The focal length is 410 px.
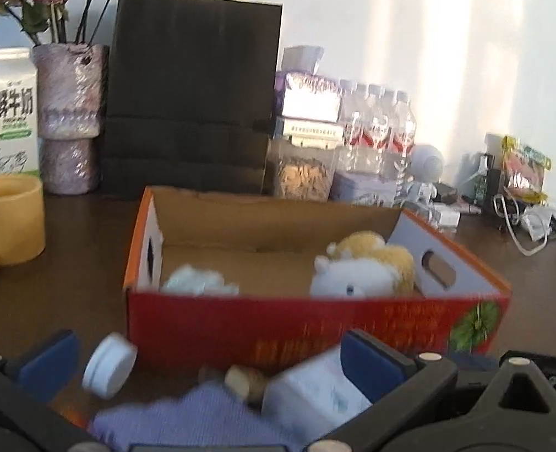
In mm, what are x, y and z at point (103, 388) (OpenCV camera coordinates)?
(-106, 102, 226)

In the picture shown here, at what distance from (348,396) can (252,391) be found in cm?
6.5

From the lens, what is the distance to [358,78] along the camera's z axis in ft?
2.506

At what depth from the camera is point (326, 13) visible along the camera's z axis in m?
0.702

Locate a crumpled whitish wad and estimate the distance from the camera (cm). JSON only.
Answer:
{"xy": [197, 281], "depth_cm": 31.0}

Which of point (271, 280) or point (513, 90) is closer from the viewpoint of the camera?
point (271, 280)

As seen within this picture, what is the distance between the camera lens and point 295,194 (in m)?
0.682

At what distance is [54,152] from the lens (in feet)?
1.863

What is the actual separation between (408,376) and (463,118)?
2.957 feet

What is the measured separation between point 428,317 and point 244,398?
0.510 feet

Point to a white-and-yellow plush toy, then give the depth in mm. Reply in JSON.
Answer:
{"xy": [365, 267], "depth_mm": 383}

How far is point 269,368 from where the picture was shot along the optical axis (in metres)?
0.289

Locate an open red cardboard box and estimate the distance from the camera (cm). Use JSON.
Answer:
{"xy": [302, 333], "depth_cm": 28.1}

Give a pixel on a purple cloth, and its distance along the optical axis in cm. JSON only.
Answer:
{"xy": [192, 418], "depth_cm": 22.4}

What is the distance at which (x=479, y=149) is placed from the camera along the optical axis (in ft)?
2.950

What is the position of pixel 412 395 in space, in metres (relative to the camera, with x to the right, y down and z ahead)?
(0.030, 0.035, 0.080)

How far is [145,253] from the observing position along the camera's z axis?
327 millimetres

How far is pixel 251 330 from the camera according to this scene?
10.64 inches

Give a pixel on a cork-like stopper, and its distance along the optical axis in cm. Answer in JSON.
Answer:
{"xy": [246, 384], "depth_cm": 25.2}

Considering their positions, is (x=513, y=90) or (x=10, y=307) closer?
(x=10, y=307)

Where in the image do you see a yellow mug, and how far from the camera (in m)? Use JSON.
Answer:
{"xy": [5, 223], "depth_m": 0.345}

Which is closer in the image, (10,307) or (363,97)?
(10,307)

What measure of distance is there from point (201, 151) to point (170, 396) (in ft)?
1.430
